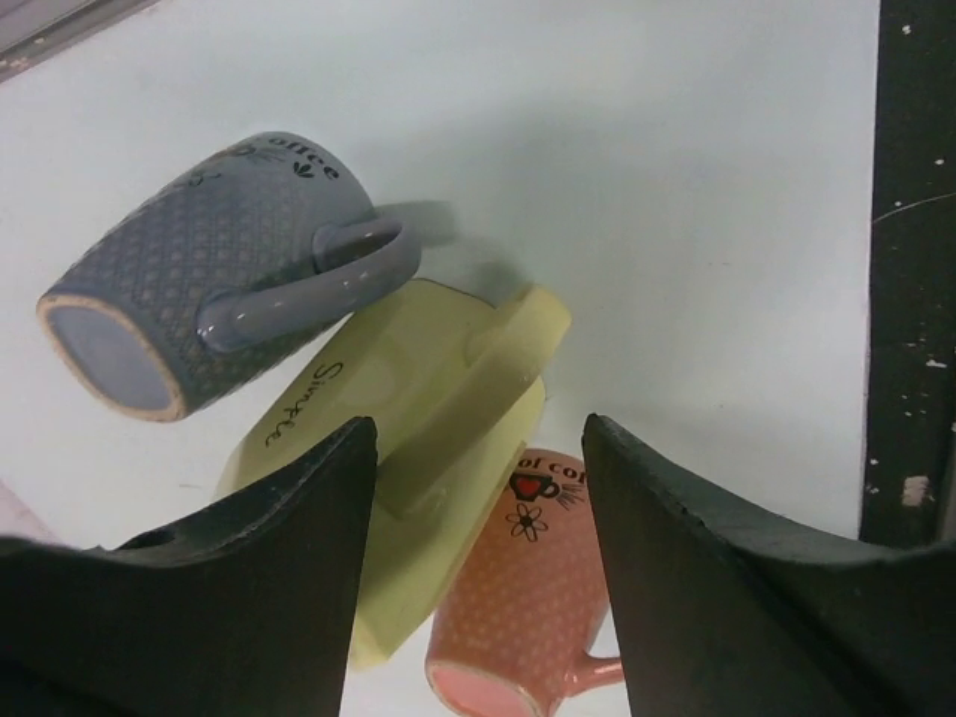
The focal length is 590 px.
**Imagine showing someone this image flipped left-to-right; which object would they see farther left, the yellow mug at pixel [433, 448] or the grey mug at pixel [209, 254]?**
The yellow mug.

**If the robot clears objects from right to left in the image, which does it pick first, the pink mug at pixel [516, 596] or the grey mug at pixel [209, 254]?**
The pink mug.

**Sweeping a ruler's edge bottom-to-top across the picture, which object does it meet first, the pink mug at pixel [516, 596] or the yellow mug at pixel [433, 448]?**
The pink mug.

